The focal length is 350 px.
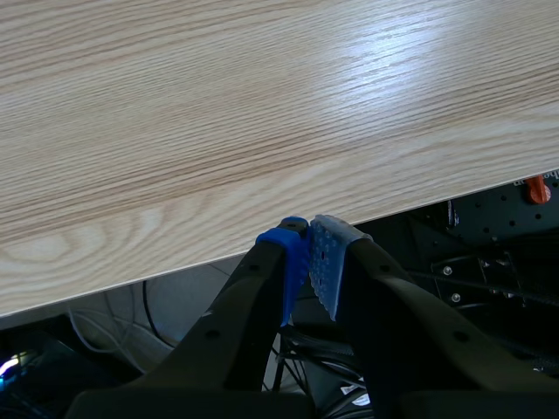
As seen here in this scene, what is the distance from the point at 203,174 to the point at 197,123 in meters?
0.028

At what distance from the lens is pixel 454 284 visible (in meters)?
0.369

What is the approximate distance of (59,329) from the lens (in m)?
0.798

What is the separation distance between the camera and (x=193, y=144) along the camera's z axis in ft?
0.598

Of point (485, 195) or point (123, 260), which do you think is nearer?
point (123, 260)

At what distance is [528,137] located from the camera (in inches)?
6.89

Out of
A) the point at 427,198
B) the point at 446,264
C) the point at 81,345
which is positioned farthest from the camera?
the point at 81,345

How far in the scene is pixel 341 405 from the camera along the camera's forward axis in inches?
14.37

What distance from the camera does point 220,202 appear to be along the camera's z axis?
17.9cm

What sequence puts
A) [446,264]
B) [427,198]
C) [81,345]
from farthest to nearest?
1. [81,345]
2. [446,264]
3. [427,198]

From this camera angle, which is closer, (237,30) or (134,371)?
(237,30)

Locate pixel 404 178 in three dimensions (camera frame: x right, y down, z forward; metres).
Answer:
(0.063, -0.020, 0.176)

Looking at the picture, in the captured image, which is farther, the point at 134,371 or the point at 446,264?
the point at 134,371

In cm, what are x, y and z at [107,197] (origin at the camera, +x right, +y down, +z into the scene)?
(-9.2, -1.0, 18.2)

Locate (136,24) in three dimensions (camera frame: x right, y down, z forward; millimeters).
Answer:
(-82, -109, 191)

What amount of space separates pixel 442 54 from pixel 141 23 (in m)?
0.166

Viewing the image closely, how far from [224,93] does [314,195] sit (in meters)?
0.073

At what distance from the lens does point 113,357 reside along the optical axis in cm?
83.6

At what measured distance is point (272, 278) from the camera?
3.57 inches

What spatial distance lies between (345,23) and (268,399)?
19.5cm

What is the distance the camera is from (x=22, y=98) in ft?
0.623

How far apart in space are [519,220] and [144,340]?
84.0 centimetres

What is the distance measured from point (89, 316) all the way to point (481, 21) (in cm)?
98.5
